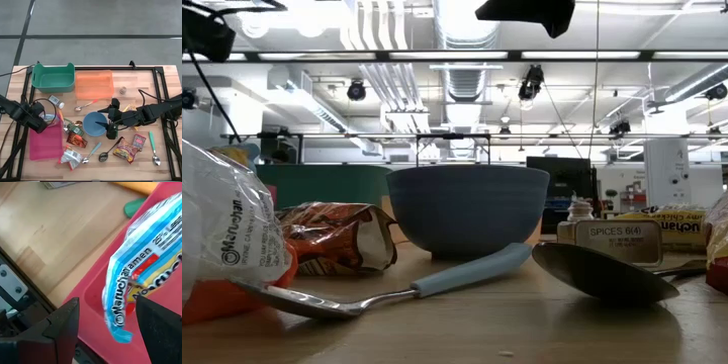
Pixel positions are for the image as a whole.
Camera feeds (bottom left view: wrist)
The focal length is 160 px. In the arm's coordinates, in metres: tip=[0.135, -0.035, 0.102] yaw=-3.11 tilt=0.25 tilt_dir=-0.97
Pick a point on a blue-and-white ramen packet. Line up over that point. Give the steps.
Blue-and-white ramen packet: pixel (162, 247)
Going straight down, the gripper lands at: (108, 298)
Offset right in the image: about 0.037 m
Offset up in the image: about 0.036 m
Image right, in the arm's axes = (cos(yaw), sin(yaw)) = (cos(-3.11), sin(-3.11)) = (-1.000, -0.032)
Image up, in the arm's axes = (-sin(yaw), cos(yaw)) = (0.032, -1.000)
Move = offset right * image right + offset up * image up = 0.037 * (-1.000, -0.032) + 0.036 * (0.032, -1.000) = (-0.036, -0.037) m
Goal = tip + move = (0.135, -0.035) + (-0.036, -0.037) = (0.099, -0.072) m
Length of the move = sqrt((-0.036)^2 + (-0.037)^2) = 0.052 m
Lined up already (within 0.02 m)? 0.052 >= 0.02, so no
